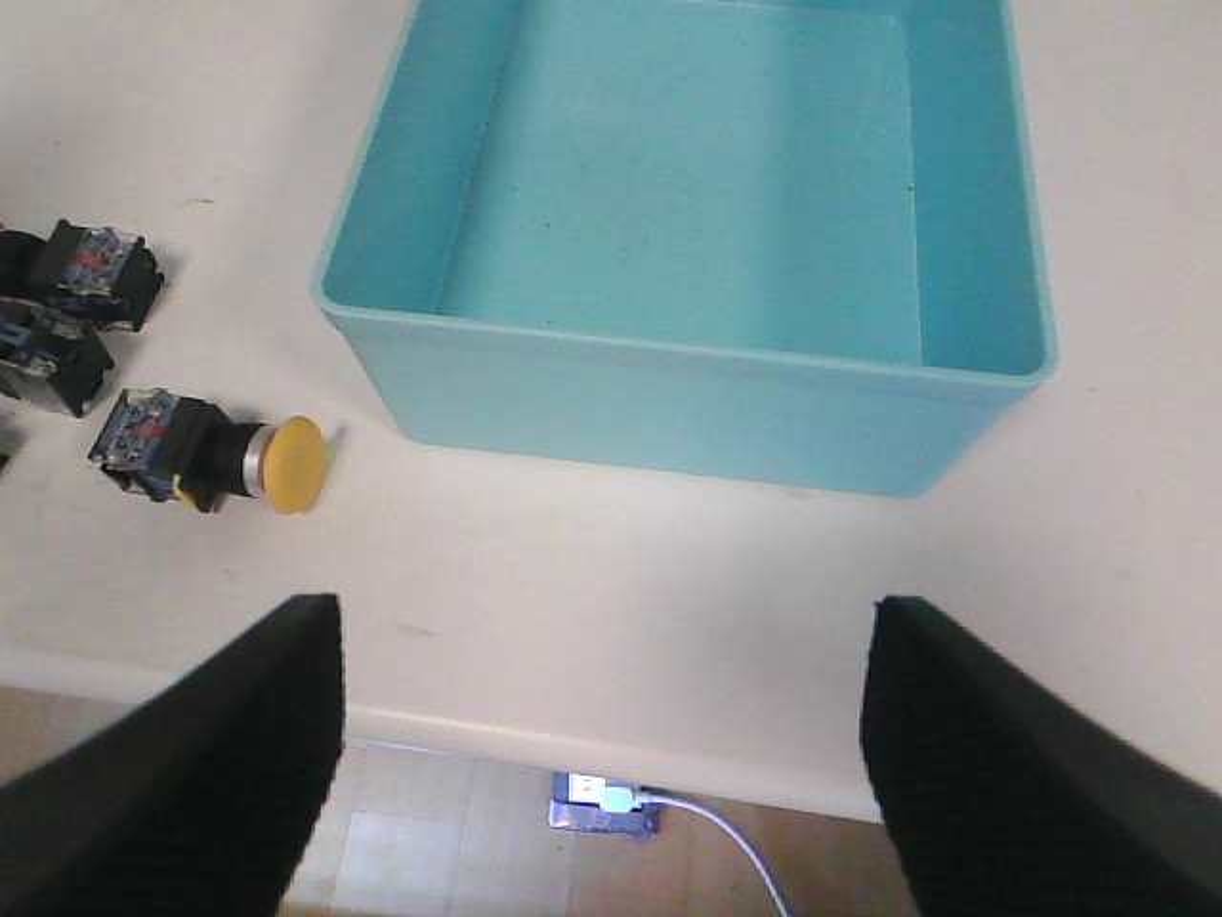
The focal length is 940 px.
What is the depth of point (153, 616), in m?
0.363
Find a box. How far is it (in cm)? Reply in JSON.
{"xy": [701, 237], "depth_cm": 45.0}
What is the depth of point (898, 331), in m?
0.425
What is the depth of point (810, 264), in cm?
44.3
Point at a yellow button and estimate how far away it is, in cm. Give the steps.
Location: (294, 463)
Endpoints: (278, 511), (309, 418)
Apparent size = sqrt((309 - 278)**2 + (511 - 418)**2) = 98 px
Real size ~ 3.8 cm
Depth = focal length * real size / apparent size = 940 * 3.8 / 98 = 36.4 cm
